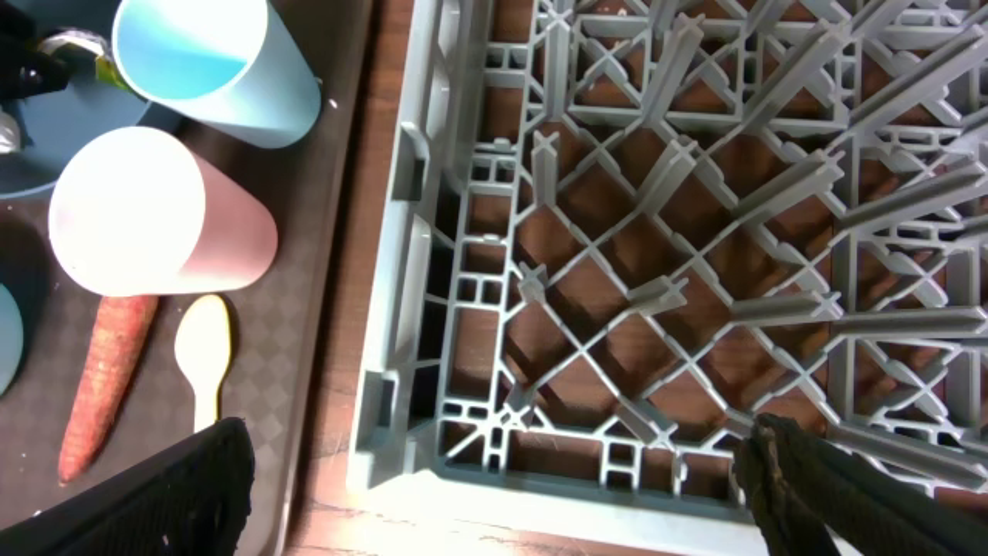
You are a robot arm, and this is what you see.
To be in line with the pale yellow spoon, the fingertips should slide 168 millimeters left.
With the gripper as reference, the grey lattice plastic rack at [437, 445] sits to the left.
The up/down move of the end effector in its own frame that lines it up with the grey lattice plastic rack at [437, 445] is 121 millimeters down.
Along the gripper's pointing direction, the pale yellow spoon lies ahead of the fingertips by 179 millimeters.
